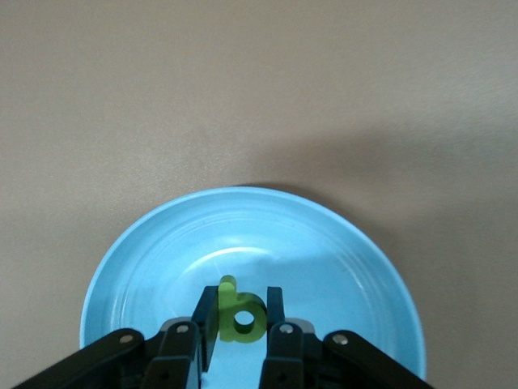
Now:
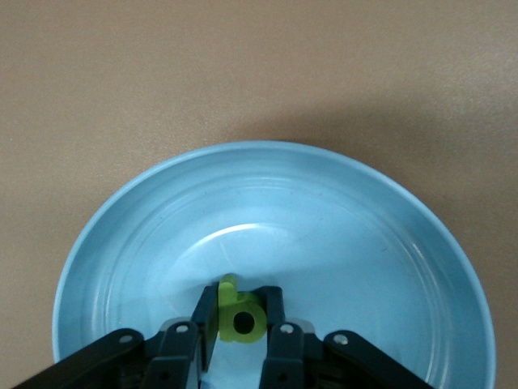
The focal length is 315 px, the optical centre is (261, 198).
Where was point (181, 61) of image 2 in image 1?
[186, 119]
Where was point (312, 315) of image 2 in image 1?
hidden
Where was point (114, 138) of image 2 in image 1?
[132, 177]
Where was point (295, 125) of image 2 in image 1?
[274, 170]
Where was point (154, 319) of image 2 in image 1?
[160, 323]
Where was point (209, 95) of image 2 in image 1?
[207, 145]
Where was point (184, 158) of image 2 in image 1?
[188, 199]
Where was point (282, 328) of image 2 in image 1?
on the gripper
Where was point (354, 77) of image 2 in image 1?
[321, 134]
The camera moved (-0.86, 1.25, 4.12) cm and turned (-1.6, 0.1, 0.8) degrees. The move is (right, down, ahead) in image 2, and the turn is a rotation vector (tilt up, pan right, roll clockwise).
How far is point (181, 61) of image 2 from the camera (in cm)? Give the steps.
In image 1: (186, 119)
Lens distortion: small
With the camera's turn undone = (186, 119) rotated by (1.6, -0.1, -0.8) degrees = (184, 111)
Parallax in y = 111 - 61 = 50 px
Pixels from centre = 111 - 198 = -87 px
Depth = (focal length × move down - pixels from centre × move ahead) / parallax = (315 × 1.25 - (-87) × 4.12) / 50 = (393.75 - (-358.44)) / 50 = 752.19 / 50 = 15.0 cm
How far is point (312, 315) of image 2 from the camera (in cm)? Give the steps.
In image 1: hidden, so can't triangulate
Estimated depth ≈ 15.9 cm
